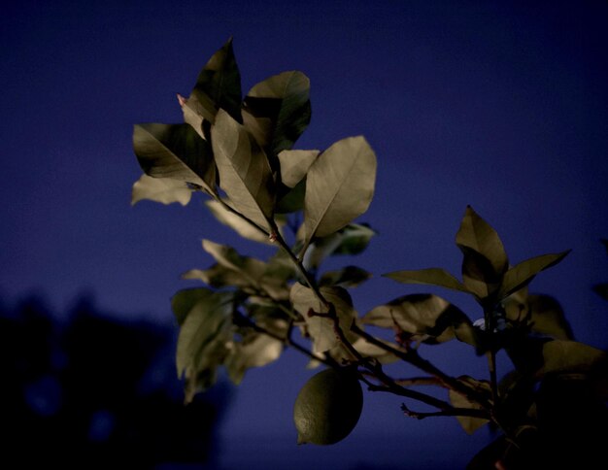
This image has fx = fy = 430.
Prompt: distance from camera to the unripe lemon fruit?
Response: 320mm.

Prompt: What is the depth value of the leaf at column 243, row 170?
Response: 295mm.

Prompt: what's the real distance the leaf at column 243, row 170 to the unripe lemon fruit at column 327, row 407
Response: 184mm.

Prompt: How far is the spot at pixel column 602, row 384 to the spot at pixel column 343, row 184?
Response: 234mm.

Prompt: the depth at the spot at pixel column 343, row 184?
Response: 299mm.

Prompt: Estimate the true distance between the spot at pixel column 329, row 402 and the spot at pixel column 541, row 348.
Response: 167mm.

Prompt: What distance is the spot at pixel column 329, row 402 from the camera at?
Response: 320mm.

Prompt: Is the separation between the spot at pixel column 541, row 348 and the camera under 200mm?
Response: No.

